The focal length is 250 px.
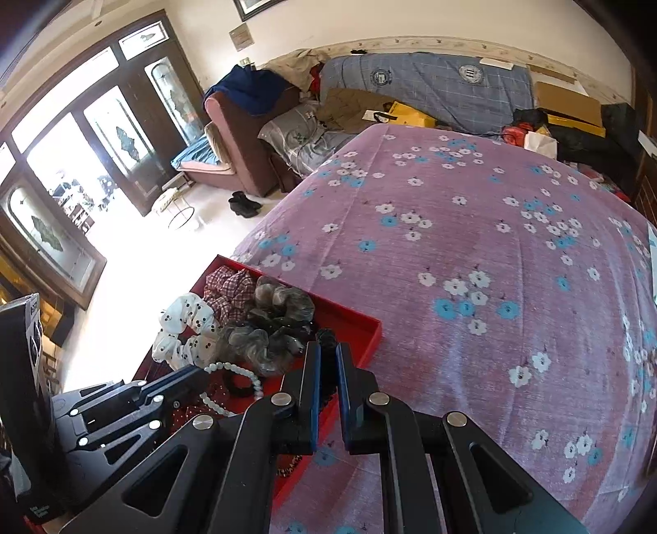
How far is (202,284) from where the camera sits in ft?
1.003

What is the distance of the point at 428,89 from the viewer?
1.028 m

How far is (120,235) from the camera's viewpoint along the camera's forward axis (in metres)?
2.585

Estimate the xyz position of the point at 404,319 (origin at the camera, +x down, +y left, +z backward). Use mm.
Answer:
(38, -83, -252)

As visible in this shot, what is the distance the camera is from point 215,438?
60 mm

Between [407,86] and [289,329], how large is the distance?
5.132 ft

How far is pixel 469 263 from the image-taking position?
266 mm

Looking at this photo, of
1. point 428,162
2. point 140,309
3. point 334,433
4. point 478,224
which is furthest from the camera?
point 140,309

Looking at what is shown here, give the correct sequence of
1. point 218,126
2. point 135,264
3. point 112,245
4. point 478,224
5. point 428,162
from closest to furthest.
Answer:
point 478,224, point 428,162, point 218,126, point 135,264, point 112,245

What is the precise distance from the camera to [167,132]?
238.0cm

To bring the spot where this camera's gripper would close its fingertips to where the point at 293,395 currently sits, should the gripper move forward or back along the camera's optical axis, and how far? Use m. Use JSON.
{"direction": "back", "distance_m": 0.051}

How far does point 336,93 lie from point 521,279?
1709mm

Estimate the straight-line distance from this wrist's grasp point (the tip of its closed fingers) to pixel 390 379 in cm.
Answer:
12.3

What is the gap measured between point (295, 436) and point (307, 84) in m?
2.064

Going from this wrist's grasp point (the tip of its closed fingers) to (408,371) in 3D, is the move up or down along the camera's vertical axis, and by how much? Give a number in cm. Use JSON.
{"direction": "down", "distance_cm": 4.7}

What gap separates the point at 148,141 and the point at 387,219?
346.0cm

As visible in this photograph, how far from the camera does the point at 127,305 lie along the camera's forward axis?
1682 millimetres

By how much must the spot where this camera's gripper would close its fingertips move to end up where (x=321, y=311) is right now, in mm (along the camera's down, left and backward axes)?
(-6, 4, -141)

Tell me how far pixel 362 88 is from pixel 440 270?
159.7 cm

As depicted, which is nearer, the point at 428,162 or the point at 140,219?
the point at 428,162

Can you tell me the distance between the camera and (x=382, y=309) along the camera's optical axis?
0.265 metres

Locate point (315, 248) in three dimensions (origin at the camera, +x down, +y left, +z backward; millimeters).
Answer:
(-48, 11, -340)

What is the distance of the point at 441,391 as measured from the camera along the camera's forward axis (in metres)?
0.200

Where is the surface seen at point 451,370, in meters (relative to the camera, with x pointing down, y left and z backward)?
(0.083, -0.120, -0.208)

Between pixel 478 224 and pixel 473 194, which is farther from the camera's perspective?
pixel 473 194

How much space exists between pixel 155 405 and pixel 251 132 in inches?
69.18

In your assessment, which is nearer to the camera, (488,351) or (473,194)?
(488,351)
